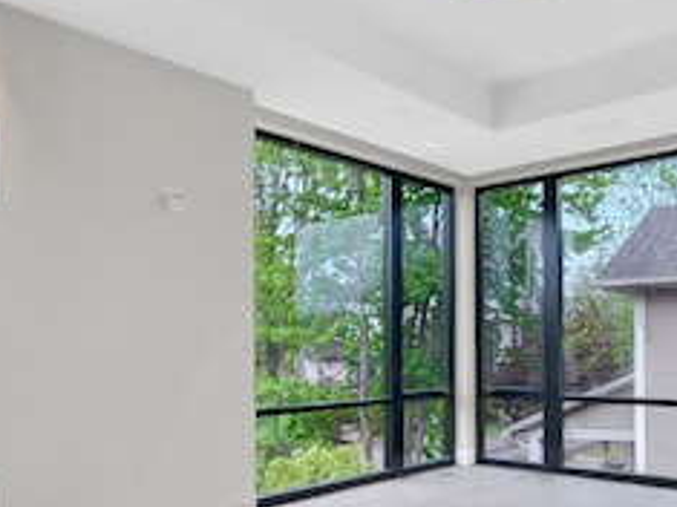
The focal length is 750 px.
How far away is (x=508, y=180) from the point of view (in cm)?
706

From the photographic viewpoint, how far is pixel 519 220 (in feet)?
23.1

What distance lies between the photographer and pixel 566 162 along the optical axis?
658 centimetres

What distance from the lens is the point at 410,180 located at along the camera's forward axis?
690cm

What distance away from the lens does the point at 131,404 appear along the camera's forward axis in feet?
13.7

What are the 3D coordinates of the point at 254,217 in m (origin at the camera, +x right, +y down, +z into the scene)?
(-0.56, -0.22, 5.27)

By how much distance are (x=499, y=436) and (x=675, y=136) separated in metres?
3.11

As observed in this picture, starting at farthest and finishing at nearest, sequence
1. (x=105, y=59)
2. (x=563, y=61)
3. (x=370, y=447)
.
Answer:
(x=370, y=447) > (x=563, y=61) > (x=105, y=59)

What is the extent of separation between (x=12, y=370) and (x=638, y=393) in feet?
15.6

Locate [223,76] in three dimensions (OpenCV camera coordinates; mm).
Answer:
(-687, -1051, 4785)

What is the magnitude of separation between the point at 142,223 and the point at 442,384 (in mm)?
3725

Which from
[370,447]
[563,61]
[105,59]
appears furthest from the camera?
[370,447]

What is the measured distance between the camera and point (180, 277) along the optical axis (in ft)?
14.8

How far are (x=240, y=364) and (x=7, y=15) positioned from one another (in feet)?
7.51

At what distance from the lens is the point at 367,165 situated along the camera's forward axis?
645 centimetres

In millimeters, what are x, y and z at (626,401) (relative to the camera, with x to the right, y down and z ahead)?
(2441, 1269, 6043)

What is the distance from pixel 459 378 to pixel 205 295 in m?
3.38

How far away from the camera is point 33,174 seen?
12.8 ft

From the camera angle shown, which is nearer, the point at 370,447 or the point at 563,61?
the point at 563,61

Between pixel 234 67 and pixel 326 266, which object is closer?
pixel 234 67

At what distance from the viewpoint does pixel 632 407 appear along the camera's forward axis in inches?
237

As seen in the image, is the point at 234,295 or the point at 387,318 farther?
the point at 387,318

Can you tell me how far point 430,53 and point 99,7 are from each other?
2.18 meters
